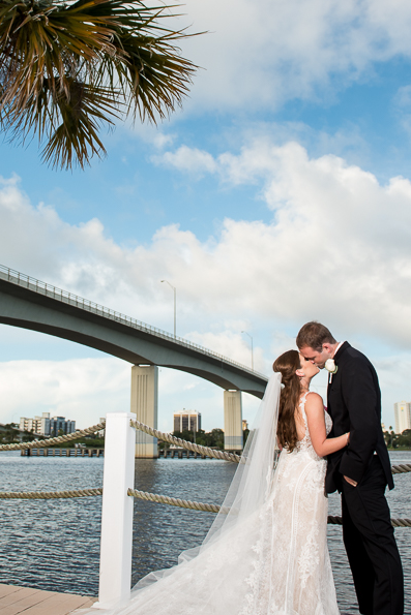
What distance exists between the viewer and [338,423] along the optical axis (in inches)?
136

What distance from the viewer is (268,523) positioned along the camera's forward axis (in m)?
3.48

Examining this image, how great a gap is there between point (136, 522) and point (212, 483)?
45.8 ft

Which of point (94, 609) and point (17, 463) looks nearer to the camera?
point (94, 609)

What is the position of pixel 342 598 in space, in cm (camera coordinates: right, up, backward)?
(167, -360, -851)

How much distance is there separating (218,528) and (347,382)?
109 cm

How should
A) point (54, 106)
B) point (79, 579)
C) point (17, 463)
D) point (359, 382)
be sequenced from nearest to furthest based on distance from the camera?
point (359, 382) → point (54, 106) → point (79, 579) → point (17, 463)

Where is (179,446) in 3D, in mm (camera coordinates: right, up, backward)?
(-170, -852, -4047)

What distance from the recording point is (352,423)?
324 centimetres

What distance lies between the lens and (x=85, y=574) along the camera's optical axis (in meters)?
9.88

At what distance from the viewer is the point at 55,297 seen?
30493mm

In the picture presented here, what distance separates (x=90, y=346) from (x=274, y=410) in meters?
36.8

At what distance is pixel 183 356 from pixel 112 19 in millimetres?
40634

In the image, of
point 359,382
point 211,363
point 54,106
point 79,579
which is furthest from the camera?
point 211,363

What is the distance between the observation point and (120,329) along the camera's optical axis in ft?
124

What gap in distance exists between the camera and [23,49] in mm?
4557

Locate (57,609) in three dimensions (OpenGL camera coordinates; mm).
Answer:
(-919, -1838, -4043)

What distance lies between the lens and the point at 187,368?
46.1 metres

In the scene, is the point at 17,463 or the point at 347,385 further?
the point at 17,463

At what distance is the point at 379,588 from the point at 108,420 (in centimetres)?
183

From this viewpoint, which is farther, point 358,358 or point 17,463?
point 17,463

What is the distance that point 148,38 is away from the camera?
17.8 feet

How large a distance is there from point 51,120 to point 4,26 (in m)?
1.47
